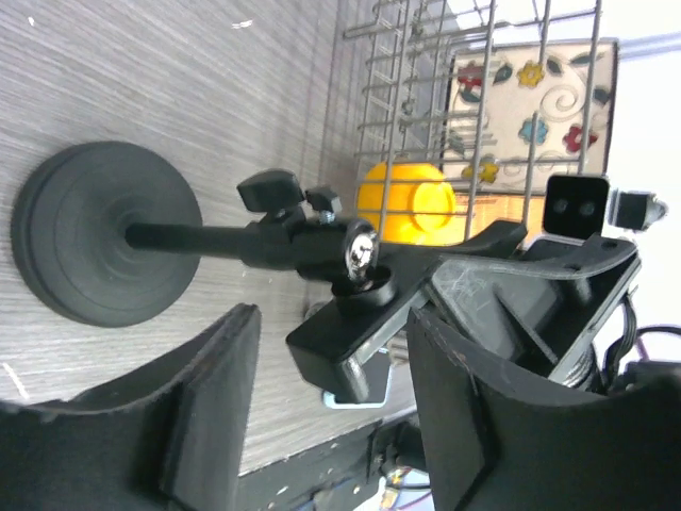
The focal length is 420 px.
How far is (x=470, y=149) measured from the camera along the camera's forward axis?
595mm

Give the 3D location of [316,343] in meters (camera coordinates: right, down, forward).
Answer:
(-0.009, 0.031, 0.151)

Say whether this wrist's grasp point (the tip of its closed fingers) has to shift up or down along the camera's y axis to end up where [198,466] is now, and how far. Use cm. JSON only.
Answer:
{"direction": "down", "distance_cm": 2.6}

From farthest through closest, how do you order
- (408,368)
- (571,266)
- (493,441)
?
(408,368) > (571,266) > (493,441)

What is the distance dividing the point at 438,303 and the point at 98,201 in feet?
0.63

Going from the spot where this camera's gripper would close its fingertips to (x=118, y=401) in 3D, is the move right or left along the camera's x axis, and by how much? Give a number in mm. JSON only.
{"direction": "left", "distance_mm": 30}

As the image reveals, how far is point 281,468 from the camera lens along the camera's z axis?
410 mm

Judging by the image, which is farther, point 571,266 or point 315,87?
point 315,87

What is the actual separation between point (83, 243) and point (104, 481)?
0.668ft

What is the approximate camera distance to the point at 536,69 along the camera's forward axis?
22.56 inches

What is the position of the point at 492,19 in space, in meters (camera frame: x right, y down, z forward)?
(0.129, -0.203, 0.353)

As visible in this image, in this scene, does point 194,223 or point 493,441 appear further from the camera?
point 194,223

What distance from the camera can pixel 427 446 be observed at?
0.12m

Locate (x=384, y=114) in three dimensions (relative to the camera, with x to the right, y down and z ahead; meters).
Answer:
(0.056, -0.187, 0.544)

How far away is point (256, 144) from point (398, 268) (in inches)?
8.99

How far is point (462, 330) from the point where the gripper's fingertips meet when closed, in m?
0.06

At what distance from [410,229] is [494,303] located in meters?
0.22

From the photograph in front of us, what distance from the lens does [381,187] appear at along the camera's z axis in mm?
409

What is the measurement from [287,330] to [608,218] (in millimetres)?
280

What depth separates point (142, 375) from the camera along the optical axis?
8.1cm

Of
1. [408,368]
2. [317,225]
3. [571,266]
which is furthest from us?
[408,368]

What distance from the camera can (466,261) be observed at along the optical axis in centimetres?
17.1

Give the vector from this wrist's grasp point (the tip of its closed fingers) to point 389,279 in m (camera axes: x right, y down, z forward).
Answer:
(0.022, -0.010, 0.014)

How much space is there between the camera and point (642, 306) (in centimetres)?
77.7

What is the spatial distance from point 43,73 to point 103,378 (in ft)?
0.58

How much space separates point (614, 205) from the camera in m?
0.25

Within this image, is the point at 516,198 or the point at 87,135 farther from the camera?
the point at 516,198
